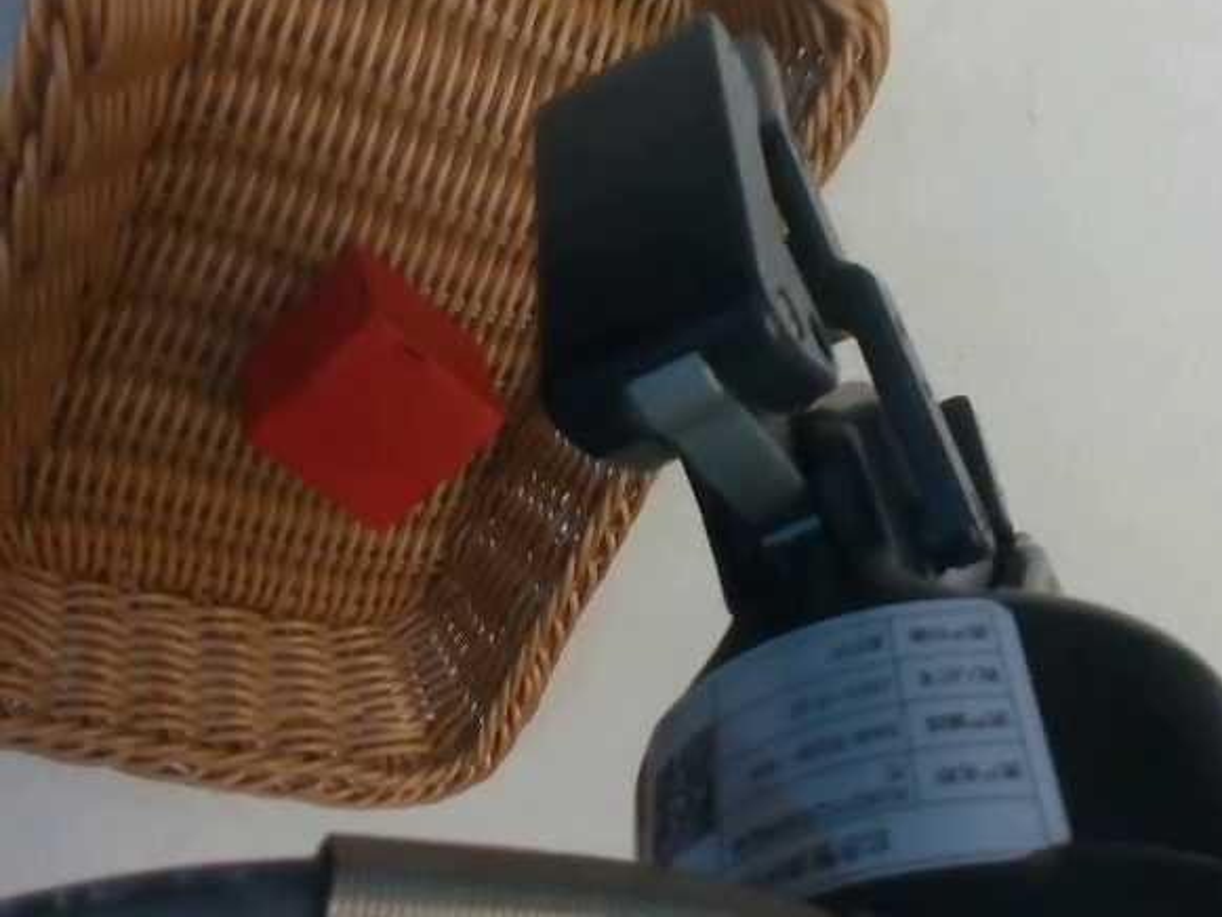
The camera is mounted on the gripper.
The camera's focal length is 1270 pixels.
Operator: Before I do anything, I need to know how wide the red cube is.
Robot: 68 mm.
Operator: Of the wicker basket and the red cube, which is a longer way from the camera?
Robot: The wicker basket.
